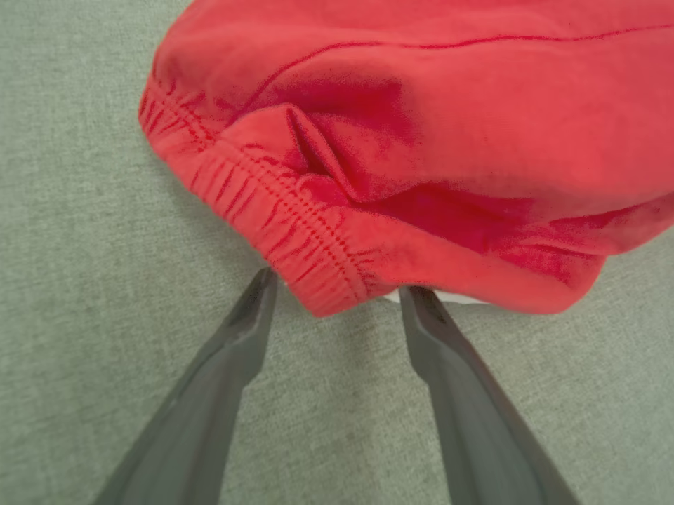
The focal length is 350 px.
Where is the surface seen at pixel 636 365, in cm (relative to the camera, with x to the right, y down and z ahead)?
(13.4, 5.1, 15.1)

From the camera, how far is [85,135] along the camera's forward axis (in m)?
0.118

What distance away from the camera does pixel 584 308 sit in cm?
15.0

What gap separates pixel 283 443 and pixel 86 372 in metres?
0.057

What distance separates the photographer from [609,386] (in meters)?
0.142

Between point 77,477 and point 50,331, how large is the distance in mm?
38

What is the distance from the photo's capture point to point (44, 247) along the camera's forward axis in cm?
9.9

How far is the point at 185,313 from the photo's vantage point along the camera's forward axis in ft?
0.337

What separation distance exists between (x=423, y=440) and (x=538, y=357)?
0.060m

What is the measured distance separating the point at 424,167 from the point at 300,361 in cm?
6.8

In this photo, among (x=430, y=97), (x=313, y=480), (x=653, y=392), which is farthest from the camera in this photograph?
(x=653, y=392)

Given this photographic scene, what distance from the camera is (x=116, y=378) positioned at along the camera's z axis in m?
0.092

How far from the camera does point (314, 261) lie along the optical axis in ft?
0.272

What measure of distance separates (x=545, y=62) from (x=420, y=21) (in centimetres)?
3.4

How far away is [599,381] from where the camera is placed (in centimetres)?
14.1

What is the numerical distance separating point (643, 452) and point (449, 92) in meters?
0.169

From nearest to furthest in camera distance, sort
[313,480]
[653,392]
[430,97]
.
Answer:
[430,97]
[313,480]
[653,392]

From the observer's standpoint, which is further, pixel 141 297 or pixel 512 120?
pixel 141 297

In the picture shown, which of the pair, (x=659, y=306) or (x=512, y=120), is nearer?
(x=512, y=120)

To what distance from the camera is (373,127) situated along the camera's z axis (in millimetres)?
83

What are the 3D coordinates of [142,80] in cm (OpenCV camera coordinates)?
(-7.9, -7.0, 13.4)

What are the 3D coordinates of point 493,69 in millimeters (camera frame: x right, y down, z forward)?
(37, -43, 80)
